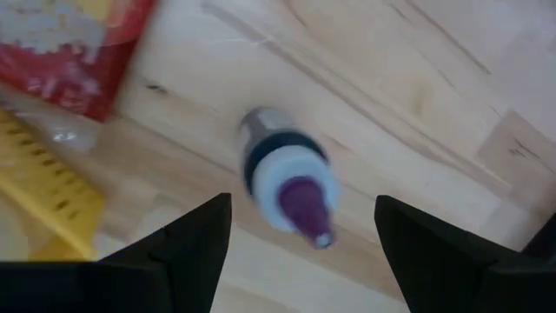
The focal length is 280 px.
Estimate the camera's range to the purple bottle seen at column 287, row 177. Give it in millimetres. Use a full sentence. The purple bottle seen at column 287, row 177 has a depth from the camera of 91 millimetres.
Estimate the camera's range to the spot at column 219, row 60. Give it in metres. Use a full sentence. The camera is separated from the spot at column 219, row 60 by 0.17 metres.
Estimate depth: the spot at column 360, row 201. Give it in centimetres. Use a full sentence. From the viewpoint of this photo, the spot at column 360, row 201 is 21 centimetres away.
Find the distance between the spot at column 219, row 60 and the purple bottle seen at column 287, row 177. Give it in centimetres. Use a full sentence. Going straight from the spot at column 219, row 60 to the purple bottle seen at column 287, row 177 covers 11 centimetres.
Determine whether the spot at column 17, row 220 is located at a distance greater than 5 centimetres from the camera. Yes
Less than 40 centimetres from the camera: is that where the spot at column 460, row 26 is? Yes
